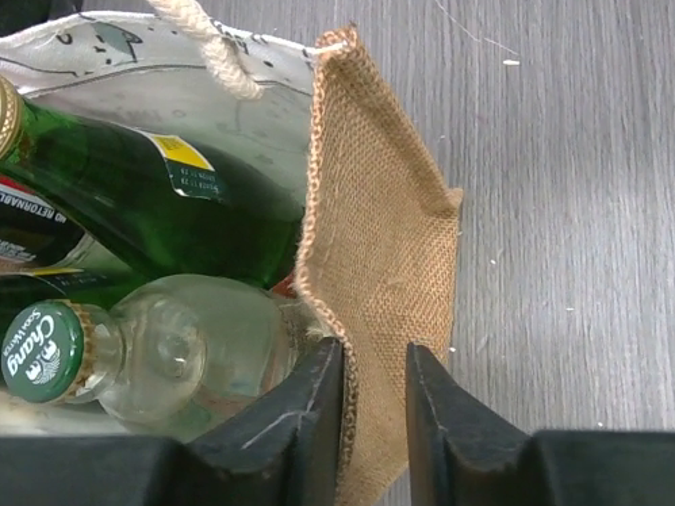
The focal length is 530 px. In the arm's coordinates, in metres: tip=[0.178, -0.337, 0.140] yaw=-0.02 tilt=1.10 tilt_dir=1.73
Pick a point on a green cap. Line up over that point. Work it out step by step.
Green cap: at (43, 352)
Going straight down, the gripper lands at: (457, 370)
Error right in the picture ≈ -0.075 m
Error up in the picture ≈ -0.003 m
Picture right, in the arm's axes = (cos(yaw), sin(yaw)) = (cos(-0.02), sin(-0.02)) = (1.000, -0.020)
Picture up, in the arm's axes = (-sin(yaw), cos(yaw)) = (0.020, 1.000)
Move = error right · picture right + error up · picture up = -0.075 · (1.000, -0.020) + (-0.003) · (0.020, 1.000) = (-0.075, -0.002) m
Target = tip + move = (0.178, -0.337) + (-0.075, -0.002) = (0.103, -0.339) m
Length of the move = √((-0.075)² + (-0.002)²) = 0.075 m
Lined up before moving (within 0.02 m)? 0.075 ≥ 0.02, so no
